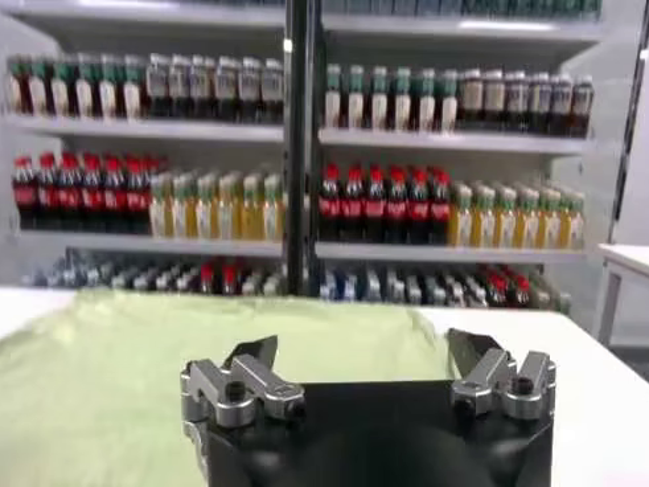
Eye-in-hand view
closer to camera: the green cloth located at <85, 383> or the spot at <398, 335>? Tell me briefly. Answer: The green cloth located at <85, 383> sits closer.
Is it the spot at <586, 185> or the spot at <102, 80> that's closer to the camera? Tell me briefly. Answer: The spot at <102, 80> is nearer the lens.
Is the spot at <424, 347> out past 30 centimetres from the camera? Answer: yes
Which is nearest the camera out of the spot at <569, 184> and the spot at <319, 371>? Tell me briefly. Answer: The spot at <319, 371> is closest.
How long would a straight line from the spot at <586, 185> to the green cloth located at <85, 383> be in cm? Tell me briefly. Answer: About 141.9 centimetres.
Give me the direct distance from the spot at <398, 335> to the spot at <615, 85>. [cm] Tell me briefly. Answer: roughly 123.0 centimetres
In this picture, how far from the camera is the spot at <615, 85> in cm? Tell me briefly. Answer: Roughly 122.6 centimetres from the viewpoint.
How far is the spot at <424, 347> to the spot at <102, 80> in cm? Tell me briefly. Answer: Roughly 107.7 centimetres in a straight line.
